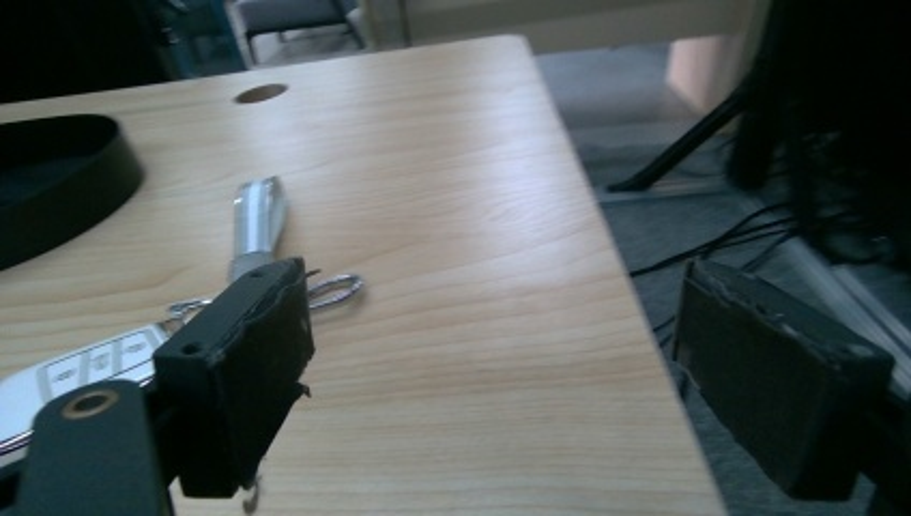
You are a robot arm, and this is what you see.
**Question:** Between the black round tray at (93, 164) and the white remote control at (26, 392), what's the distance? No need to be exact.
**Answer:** About 16 cm apart.

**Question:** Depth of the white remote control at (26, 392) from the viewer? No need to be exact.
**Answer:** Estimated at 15 cm.

